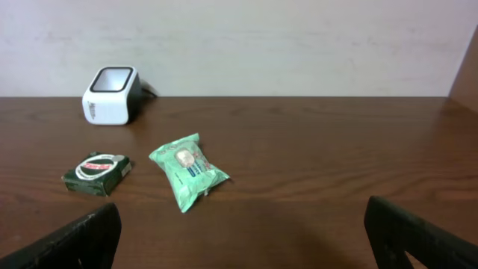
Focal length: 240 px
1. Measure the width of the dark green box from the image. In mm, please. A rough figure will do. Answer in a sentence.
I'd put it at 73 mm.
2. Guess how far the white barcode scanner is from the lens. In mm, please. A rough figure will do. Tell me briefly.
Maybe 462 mm.
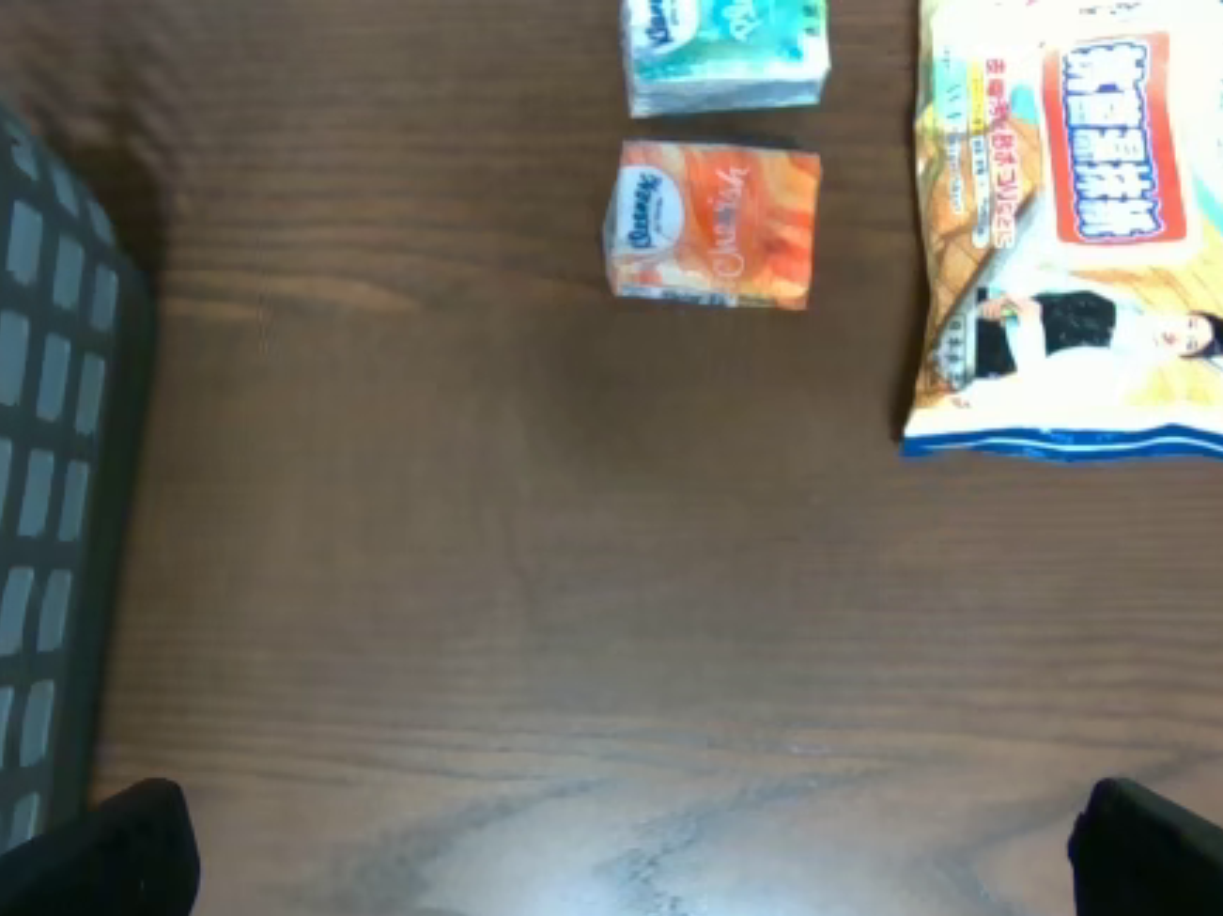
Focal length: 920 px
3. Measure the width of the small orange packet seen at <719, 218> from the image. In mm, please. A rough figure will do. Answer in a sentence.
I'd put it at 73 mm.
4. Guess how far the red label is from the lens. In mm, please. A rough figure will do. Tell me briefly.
Maybe 309 mm.
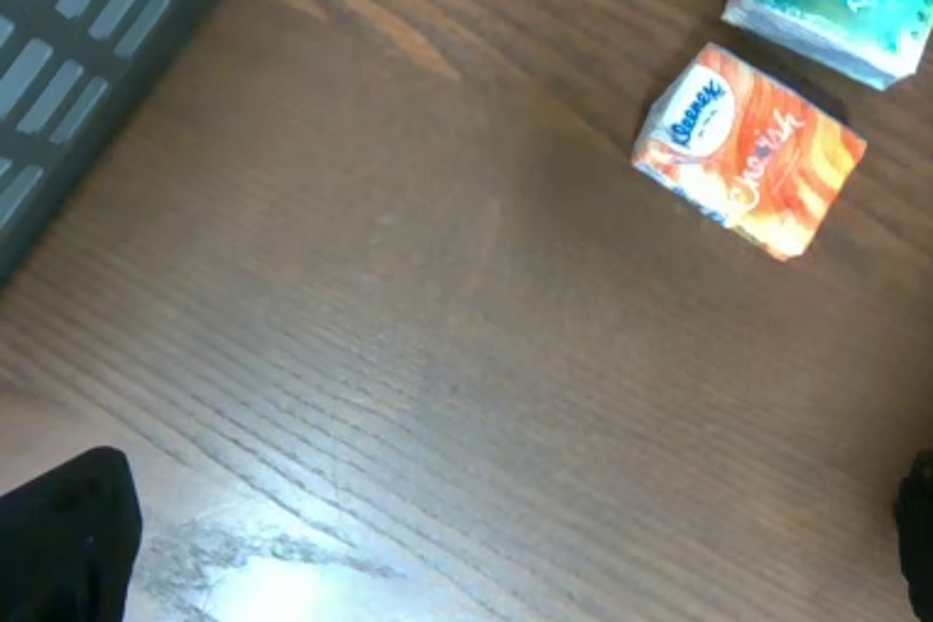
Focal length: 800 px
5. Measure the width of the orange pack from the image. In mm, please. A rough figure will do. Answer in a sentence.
I'd put it at 75 mm.
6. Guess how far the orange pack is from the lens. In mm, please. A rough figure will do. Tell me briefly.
Maybe 298 mm.
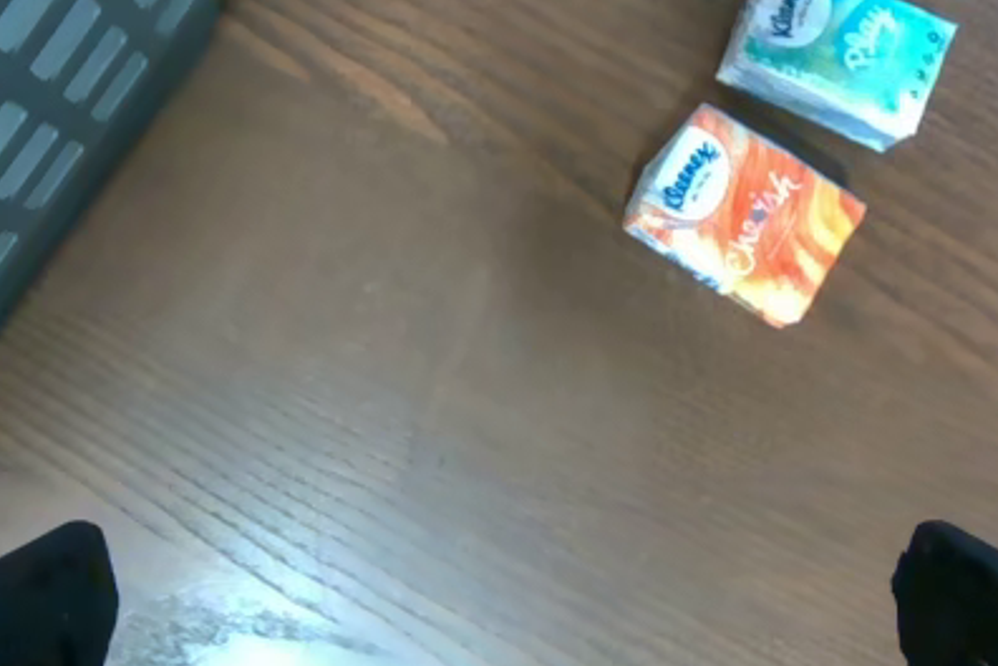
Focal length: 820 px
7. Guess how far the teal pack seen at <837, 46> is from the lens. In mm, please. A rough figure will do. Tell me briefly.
Maybe 306 mm.
